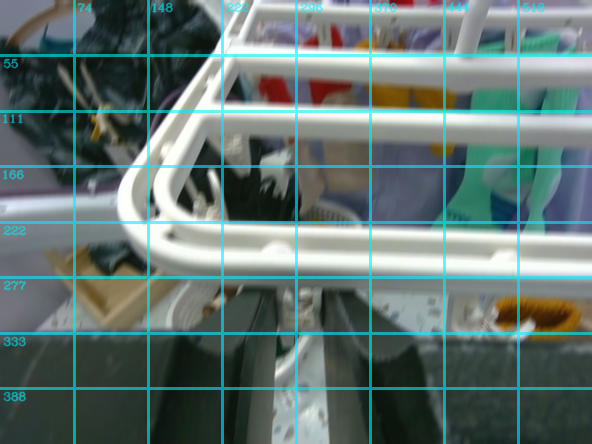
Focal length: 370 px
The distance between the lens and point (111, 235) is 0.395 metres.
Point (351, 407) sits 0.069 metres from the camera.
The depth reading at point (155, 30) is 0.475 metres.
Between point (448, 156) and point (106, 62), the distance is 0.521 metres.
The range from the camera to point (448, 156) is 0.532 metres.
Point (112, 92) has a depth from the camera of 0.554 metres.
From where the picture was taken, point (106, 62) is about 0.525 metres away.
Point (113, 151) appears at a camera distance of 0.626 metres.
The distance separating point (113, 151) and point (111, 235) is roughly 0.296 metres.
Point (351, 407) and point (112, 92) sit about 0.622 metres from each other.
